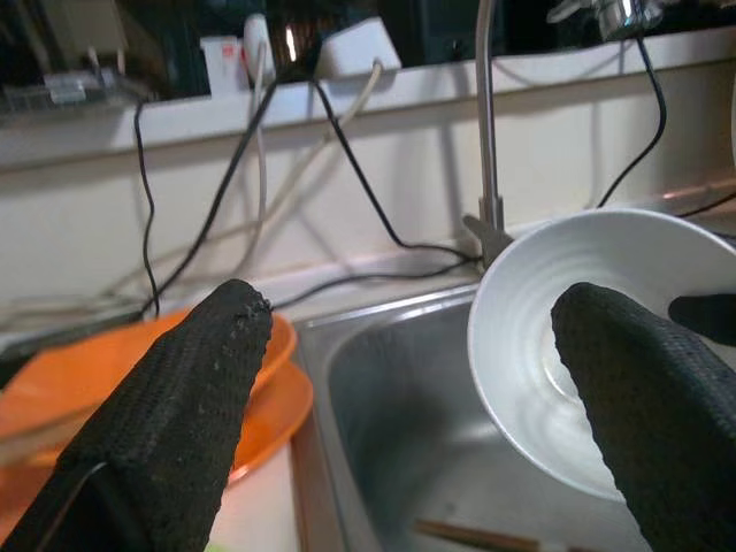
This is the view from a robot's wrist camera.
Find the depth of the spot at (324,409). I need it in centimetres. From the viewpoint of this photo, the spot at (324,409) is 34.3 centimetres away.
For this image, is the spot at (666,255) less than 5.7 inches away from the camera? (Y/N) N.
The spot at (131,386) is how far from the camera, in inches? From the viewpoint of this photo, the spot at (131,386) is 2.6 inches away.
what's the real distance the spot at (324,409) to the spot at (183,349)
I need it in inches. The distance of the spot at (324,409) from the spot at (183,349) is about 11.2 inches.
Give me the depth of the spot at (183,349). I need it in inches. In this image, the depth of the spot at (183,349) is roughly 2.8 inches.
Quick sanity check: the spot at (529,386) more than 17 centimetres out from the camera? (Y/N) Y.
